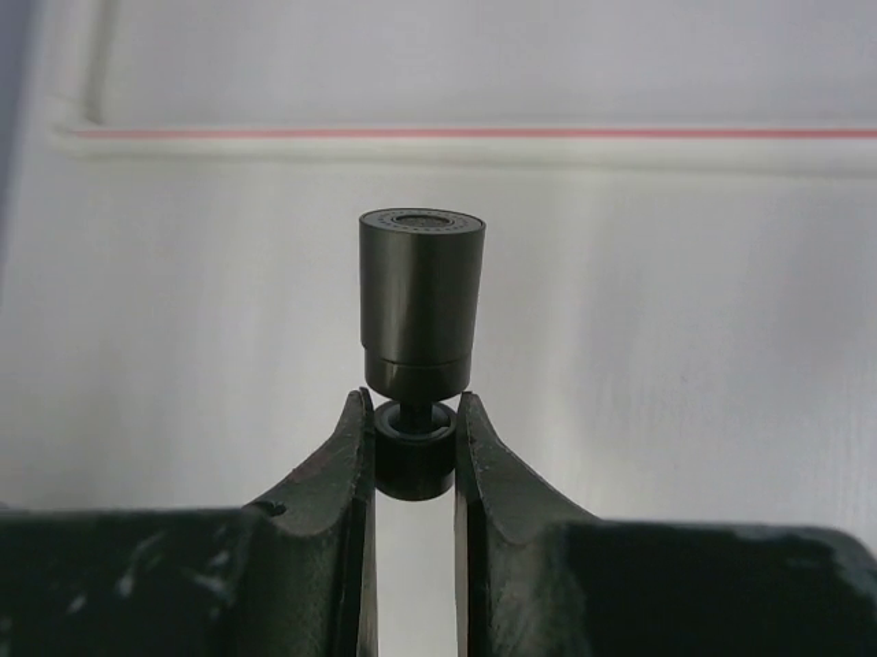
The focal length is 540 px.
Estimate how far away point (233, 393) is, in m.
0.409
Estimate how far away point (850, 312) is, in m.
0.256
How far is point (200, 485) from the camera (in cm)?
41.5
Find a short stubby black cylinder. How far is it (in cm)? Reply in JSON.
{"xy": [418, 253], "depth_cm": 11.0}
